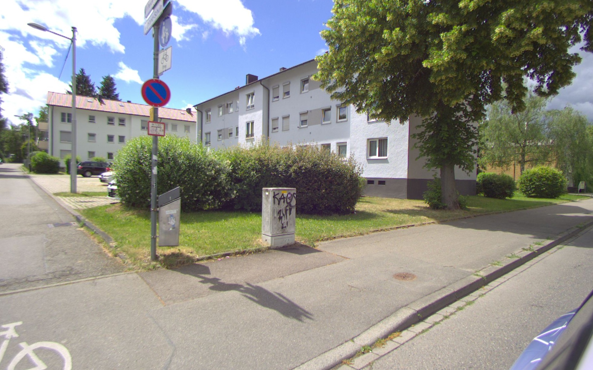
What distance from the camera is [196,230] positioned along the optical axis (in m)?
6.57

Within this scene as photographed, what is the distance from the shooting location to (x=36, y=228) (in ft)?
22.2

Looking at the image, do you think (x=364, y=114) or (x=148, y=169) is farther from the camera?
(x=364, y=114)

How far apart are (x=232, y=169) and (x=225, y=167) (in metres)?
0.33

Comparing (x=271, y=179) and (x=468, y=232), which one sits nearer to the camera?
(x=468, y=232)

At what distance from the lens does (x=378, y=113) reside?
1541cm

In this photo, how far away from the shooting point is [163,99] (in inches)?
186

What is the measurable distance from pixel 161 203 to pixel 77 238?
227 cm

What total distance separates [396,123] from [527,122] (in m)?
34.4

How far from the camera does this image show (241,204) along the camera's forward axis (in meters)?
9.85

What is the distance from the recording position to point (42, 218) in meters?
7.70

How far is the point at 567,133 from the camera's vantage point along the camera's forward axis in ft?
118

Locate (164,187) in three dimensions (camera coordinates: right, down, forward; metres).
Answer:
(-3.28, 0.06, 7.86)

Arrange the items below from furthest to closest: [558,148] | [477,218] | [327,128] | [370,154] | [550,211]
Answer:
[558,148], [327,128], [370,154], [550,211], [477,218]

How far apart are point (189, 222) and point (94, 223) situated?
2009mm

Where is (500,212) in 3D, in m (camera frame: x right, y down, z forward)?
(8.68, 1.13, 13.92)

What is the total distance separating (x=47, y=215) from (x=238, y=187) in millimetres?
5044

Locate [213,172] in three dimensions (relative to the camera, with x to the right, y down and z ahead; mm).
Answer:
(-2337, -342, 8903)

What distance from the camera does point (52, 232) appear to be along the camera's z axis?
6.32 m

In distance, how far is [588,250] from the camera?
7.40 m

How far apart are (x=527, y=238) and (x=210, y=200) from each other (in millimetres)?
9013

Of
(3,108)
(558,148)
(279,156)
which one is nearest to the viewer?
(279,156)
